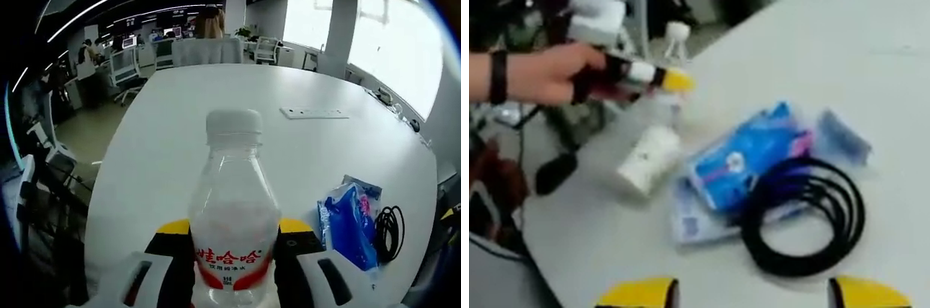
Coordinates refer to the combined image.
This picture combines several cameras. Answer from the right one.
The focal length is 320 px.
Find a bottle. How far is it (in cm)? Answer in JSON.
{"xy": [651, 154], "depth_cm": 36.2}
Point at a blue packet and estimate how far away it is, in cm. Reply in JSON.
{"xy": [744, 157], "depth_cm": 34.2}
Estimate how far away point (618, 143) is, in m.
0.538
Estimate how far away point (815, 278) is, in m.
0.230
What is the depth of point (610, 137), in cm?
57.3
